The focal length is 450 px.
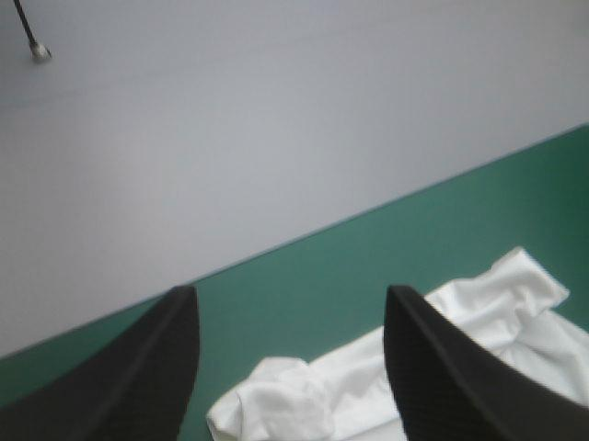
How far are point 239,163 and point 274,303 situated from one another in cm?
24.6

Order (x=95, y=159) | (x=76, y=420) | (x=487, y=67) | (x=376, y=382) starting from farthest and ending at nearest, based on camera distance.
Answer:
(x=487, y=67)
(x=95, y=159)
(x=376, y=382)
(x=76, y=420)

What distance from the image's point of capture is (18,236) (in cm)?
58.2

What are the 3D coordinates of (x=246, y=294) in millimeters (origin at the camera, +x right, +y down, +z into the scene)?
(-53, 116, 543)

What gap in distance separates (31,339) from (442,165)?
59.6 cm

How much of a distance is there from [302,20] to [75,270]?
0.727 m

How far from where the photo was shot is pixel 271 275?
0.563 m

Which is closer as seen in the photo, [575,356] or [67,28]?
[575,356]

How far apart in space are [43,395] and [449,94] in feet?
2.883

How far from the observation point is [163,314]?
0.098m

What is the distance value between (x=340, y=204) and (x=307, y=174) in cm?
7.5

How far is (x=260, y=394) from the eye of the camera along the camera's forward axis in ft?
1.474

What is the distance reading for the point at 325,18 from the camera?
1028 mm

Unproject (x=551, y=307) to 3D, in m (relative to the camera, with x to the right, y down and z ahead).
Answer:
(0.309, 0.130, 0.544)

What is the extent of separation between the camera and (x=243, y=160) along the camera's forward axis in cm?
69.9

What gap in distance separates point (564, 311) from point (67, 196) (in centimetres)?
65.2

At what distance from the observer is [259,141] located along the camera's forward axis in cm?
73.1

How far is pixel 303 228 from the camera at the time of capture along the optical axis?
615 millimetres

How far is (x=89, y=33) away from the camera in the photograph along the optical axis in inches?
36.41

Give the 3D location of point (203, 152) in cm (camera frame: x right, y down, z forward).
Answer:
(-13.5, -7.0, 70.6)

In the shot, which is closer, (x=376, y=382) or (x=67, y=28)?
(x=376, y=382)

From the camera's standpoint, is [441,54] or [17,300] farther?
[441,54]

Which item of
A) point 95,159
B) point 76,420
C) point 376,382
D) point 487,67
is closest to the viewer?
point 76,420
